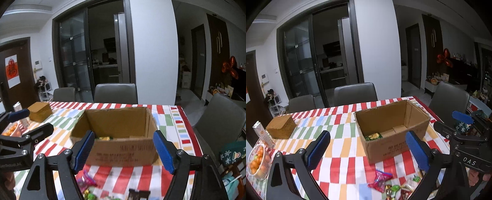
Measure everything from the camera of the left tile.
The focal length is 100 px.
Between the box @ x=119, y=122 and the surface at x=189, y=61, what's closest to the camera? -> the box @ x=119, y=122
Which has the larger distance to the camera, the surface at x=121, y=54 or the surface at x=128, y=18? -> the surface at x=121, y=54
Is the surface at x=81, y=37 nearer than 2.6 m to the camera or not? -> yes
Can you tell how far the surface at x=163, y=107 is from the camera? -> 0.63 m
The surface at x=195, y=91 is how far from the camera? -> 2.61 m
